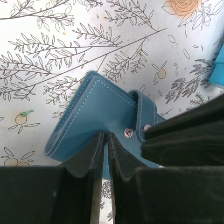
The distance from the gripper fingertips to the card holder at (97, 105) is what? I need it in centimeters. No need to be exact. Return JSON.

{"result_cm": 3}

